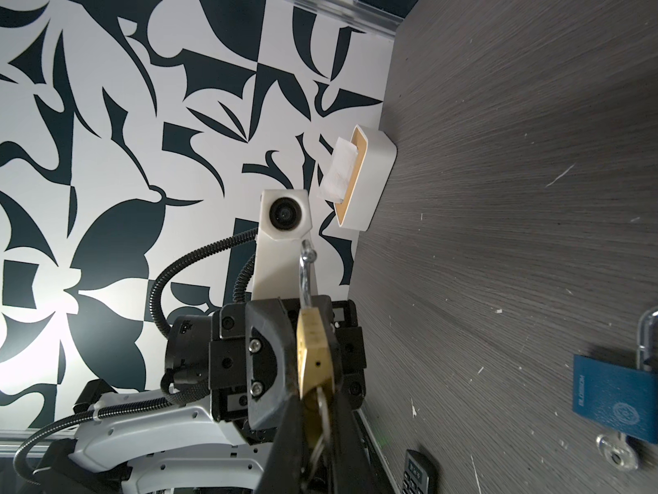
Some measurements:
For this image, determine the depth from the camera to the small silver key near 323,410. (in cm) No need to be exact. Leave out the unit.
8
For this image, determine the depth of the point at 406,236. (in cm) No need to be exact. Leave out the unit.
44
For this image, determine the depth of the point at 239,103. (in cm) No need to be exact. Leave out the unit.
62
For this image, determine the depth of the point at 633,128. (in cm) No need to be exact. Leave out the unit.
19
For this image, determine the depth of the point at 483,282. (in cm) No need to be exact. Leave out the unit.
29
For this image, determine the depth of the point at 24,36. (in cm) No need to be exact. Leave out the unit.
51
